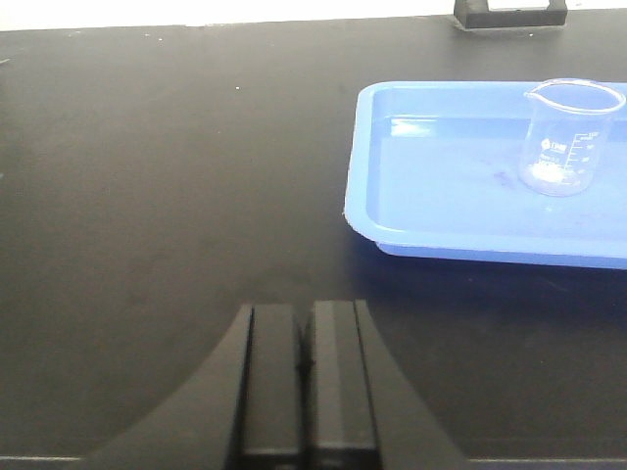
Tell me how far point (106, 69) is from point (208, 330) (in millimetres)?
499

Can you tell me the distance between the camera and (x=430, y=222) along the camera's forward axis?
0.354m

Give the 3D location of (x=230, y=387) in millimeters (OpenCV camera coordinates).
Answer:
(-12, 29, 82)

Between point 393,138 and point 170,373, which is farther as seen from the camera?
point 393,138

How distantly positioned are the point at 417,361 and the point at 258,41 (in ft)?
1.917

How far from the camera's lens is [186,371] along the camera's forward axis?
0.869 ft

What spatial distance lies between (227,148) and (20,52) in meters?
0.470

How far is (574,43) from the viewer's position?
2.139ft

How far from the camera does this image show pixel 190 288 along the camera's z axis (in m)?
0.314

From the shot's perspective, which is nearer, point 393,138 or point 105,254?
point 105,254

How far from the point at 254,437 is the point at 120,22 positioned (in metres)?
0.876

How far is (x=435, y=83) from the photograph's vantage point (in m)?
0.483

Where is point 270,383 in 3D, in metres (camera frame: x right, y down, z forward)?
(-0.006, 0.031, 0.088)

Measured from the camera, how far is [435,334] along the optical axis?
0.276 meters

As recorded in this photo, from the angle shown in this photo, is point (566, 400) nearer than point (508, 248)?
Yes

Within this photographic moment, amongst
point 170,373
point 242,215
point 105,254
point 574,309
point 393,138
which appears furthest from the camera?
point 393,138

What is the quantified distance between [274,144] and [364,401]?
0.398 m

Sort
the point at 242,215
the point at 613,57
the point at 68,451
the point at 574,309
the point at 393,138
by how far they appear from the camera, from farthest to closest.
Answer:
1. the point at 613,57
2. the point at 393,138
3. the point at 242,215
4. the point at 574,309
5. the point at 68,451

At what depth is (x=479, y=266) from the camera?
316 millimetres

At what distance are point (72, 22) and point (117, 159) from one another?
0.500 m

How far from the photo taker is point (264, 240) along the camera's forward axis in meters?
0.350

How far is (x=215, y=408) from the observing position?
0.076 m

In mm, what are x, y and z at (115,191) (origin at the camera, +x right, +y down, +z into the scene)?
(-159, -20, 410)
